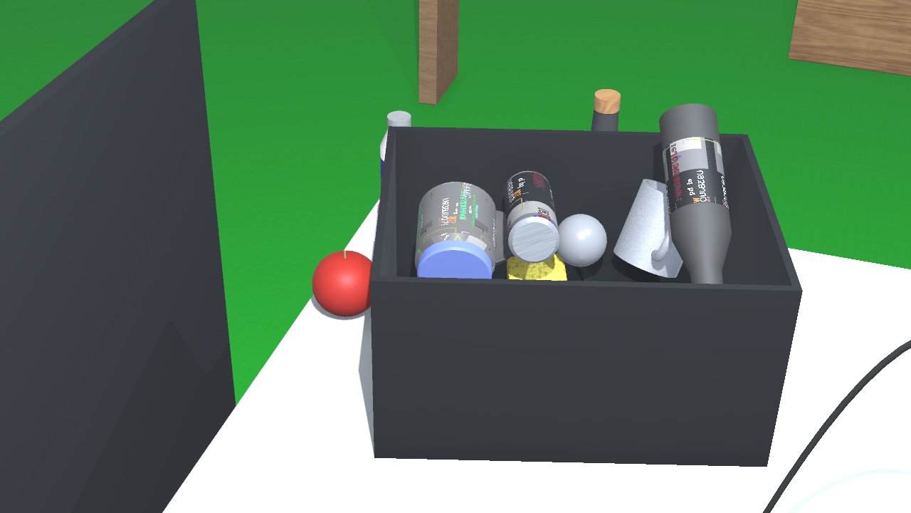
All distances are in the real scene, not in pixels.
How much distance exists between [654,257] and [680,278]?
195 mm

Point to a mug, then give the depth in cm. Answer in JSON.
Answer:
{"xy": [649, 233], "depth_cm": 140.0}

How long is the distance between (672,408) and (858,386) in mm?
246

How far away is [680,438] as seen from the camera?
1.32 metres

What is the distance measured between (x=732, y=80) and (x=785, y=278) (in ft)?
9.85

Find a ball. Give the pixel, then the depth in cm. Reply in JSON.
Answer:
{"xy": [581, 240], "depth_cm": 139.4}

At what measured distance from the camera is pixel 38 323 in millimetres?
1526

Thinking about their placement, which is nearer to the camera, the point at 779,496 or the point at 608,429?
the point at 779,496

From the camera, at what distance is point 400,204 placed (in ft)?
4.96

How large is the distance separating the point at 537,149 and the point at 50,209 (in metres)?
0.56

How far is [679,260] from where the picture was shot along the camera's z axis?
1416mm

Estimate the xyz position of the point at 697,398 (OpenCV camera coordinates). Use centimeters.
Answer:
(23.8, 13.9, 129.1)

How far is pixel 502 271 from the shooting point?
1.56 metres

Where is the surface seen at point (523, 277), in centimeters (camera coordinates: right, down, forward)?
(7.3, 2.3, 141.9)

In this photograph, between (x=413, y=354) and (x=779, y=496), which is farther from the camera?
(x=413, y=354)

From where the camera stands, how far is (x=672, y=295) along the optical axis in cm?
122.2

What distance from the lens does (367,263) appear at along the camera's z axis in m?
1.51

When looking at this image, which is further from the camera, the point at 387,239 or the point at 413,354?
the point at 387,239

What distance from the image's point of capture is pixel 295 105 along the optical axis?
3951 millimetres
